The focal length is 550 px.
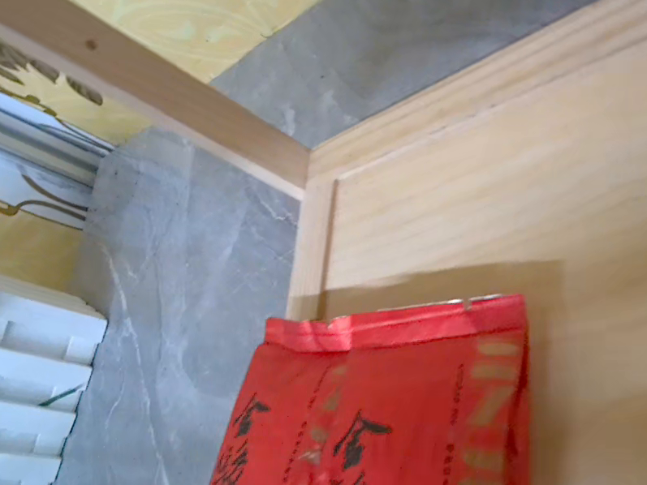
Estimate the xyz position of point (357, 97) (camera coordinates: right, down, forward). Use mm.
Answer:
(17, -63, 274)

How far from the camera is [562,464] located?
124 millimetres

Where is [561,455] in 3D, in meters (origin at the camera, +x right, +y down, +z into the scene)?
(0.057, 0.048, 0.126)

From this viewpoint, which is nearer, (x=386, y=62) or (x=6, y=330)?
(x=386, y=62)

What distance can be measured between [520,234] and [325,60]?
18.5 centimetres

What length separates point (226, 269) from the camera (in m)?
0.316

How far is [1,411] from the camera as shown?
398mm

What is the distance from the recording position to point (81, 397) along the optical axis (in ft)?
1.411

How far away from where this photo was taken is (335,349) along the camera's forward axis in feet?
0.580

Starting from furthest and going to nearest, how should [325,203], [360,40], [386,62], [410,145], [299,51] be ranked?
[299,51], [360,40], [386,62], [325,203], [410,145]

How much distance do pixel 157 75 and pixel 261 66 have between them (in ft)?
0.559

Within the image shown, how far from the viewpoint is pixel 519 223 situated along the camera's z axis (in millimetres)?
157

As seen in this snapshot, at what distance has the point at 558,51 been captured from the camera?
16.5 cm

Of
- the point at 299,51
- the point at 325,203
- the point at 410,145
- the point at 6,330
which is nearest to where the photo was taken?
the point at 410,145

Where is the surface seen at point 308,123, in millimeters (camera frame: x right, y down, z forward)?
(-7, -57, 299)

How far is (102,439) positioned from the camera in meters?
0.376

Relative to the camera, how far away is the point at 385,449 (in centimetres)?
13.3

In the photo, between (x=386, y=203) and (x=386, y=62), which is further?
(x=386, y=62)

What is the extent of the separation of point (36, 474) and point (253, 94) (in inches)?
12.50

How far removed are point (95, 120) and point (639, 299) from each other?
54.6 centimetres

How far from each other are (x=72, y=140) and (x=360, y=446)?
1.850 feet

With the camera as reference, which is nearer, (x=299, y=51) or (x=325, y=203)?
(x=325, y=203)

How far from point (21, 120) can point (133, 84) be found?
46.2cm
